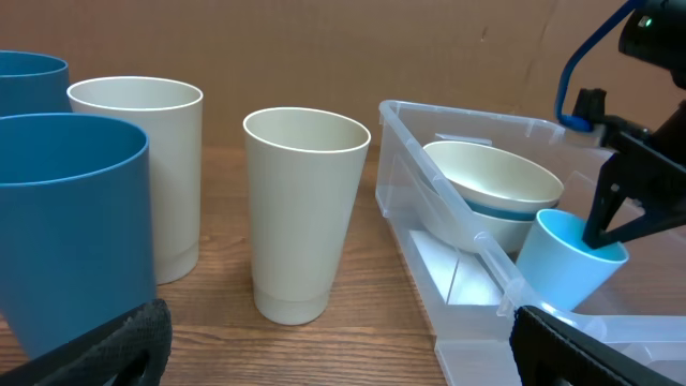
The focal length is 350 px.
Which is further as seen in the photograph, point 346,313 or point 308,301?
point 346,313

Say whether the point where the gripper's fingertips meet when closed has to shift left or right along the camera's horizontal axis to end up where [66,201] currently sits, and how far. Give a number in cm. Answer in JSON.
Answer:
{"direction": "left", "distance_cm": 12.9}

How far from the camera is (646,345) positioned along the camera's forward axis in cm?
18.0

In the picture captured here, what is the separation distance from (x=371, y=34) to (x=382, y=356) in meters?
0.449

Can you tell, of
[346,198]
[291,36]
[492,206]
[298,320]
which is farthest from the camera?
[291,36]

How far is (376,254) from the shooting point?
40.3cm

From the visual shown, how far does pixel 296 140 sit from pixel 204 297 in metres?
0.163

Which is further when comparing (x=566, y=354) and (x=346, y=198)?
(x=346, y=198)

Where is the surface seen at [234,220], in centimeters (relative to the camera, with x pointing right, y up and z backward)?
(-13.3, -3.2, -42.1)

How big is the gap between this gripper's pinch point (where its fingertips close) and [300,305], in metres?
0.204

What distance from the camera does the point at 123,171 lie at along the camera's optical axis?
0.587 ft

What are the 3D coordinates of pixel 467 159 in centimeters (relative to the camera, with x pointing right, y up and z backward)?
(17.4, 4.9, -49.1)

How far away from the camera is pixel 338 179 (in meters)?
0.227

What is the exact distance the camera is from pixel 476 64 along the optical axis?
0.568m

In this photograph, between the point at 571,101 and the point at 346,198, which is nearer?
the point at 346,198

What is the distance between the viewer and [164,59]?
52.1 centimetres

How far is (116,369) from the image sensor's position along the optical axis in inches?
2.87

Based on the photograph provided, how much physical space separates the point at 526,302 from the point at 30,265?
24.6 cm

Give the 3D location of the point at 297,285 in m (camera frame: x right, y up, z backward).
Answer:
(-0.037, -0.072, -0.273)

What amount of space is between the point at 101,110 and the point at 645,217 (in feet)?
1.336

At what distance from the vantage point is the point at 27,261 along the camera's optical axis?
0.166 meters

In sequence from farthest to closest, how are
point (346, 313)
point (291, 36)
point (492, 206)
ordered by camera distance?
1. point (291, 36)
2. point (492, 206)
3. point (346, 313)

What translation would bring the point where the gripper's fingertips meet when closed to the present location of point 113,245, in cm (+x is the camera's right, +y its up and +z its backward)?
(-12.5, 0.6, -9.3)

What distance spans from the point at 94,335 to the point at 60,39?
1.992 ft

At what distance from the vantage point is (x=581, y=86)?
602 mm

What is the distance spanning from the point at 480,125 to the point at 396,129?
0.597ft

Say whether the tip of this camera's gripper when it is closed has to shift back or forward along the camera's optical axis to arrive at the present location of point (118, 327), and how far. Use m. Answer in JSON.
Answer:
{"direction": "back", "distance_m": 0.021}
